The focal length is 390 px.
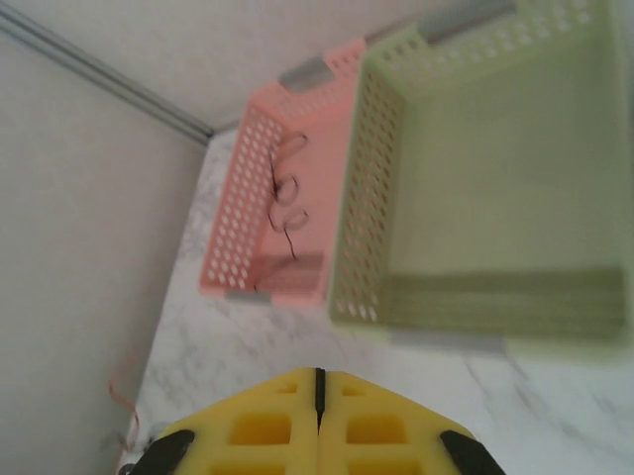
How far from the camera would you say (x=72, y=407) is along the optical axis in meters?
0.64

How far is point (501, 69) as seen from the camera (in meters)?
0.38

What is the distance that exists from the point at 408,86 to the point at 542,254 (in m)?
0.23

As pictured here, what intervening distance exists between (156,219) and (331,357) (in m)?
0.51

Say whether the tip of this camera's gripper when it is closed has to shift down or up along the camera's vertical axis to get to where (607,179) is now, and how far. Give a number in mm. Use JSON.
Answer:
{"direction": "up", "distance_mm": 81}

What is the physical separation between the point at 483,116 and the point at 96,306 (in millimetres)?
668

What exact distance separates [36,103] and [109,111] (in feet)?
0.37

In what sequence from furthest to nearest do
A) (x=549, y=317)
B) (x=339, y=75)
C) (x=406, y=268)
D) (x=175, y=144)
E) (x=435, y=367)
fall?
(x=175, y=144)
(x=339, y=75)
(x=406, y=268)
(x=435, y=367)
(x=549, y=317)

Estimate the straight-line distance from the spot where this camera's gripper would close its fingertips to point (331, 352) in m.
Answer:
0.34

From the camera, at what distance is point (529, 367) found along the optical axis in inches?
11.39

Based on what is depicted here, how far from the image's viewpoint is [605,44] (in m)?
0.31

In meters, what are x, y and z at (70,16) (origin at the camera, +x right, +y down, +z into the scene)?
(-0.363, -0.331, 0.571)

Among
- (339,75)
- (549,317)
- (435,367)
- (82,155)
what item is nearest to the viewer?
(549,317)

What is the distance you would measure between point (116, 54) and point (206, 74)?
0.497 ft

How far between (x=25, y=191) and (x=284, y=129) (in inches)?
16.66

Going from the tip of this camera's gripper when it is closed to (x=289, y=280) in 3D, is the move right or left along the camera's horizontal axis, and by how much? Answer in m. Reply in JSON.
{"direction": "left", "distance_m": 0.035}

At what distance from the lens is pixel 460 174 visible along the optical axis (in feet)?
1.23

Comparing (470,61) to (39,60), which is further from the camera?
(39,60)

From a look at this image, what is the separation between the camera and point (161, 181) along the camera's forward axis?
0.78 meters

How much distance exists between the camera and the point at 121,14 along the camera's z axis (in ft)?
1.79

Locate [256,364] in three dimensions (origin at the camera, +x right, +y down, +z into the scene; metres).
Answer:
(-0.077, 0.156, 0.490)

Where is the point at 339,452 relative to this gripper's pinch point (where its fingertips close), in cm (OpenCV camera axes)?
(0.3, -0.4, -3.5)

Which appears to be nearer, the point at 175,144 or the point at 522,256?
the point at 522,256

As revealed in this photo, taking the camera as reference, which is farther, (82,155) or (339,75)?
(82,155)

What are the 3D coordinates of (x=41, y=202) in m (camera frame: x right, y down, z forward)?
(-0.447, -0.062, 0.628)

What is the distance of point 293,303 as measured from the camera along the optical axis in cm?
36.1

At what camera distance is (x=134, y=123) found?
745 millimetres
